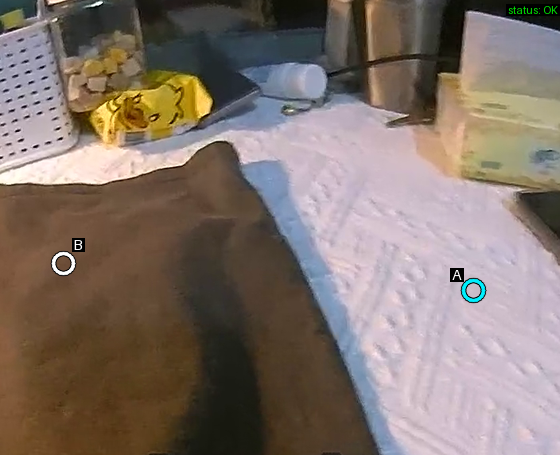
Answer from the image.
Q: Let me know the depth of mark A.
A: 8.6 inches
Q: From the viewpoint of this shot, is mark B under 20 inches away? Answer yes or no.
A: yes
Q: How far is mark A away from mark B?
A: 7.8 inches
